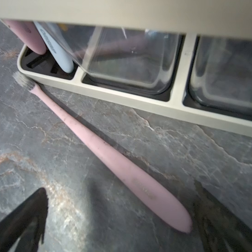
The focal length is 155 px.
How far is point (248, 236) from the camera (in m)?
0.06
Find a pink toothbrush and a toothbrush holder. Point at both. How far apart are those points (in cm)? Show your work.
Pink toothbrush: at (100, 148), depth ≈ 11.6 cm
Toothbrush holder: at (136, 97), depth ≈ 10.5 cm
Gap across the image ≈ 4.4 cm
Depth gap = 11.6 − 10.5 = 1.1 cm
Straight-line distance = √(gap across the image² + depth gap²) = √(4.4² + 1.1²) = 4.5 cm
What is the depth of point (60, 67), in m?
0.13
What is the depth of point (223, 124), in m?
0.09
